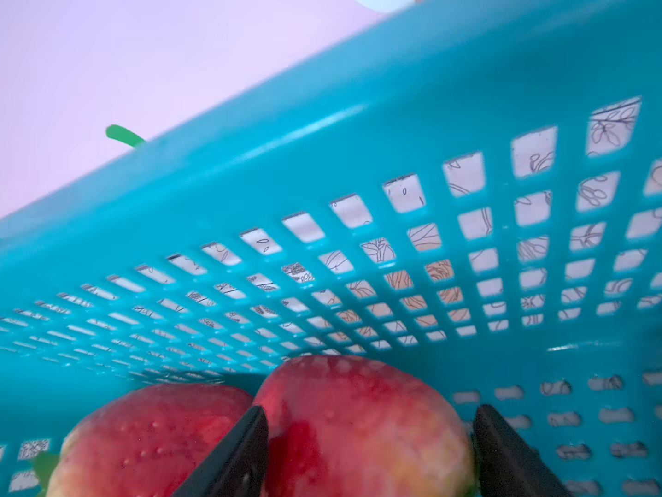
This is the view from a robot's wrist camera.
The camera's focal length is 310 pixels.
- Suppose the red strawberry @ (135, 447) gets bumped rightward in the photo. Does that move it toward the centre?
= yes
- To shove the blue basket @ (580, 127) toward the middle of the image, which side of it do you press on, left or right?
= right
- If the gripper visits the red strawberry @ (135, 447) and then comes home, is the homeward part of the trip rightward as seen from the wrist camera?
= yes
